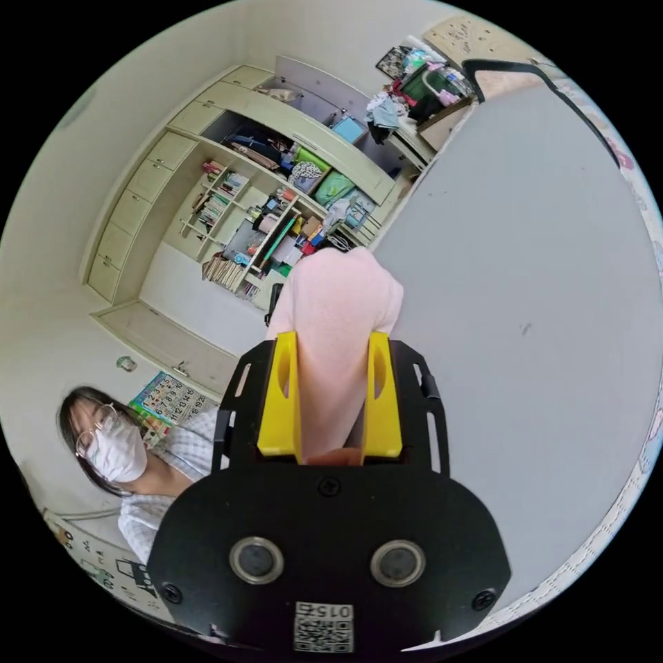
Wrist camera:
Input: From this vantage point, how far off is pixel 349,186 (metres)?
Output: 1.86
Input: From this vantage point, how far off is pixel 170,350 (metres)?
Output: 1.83
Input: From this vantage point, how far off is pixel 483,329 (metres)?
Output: 0.10
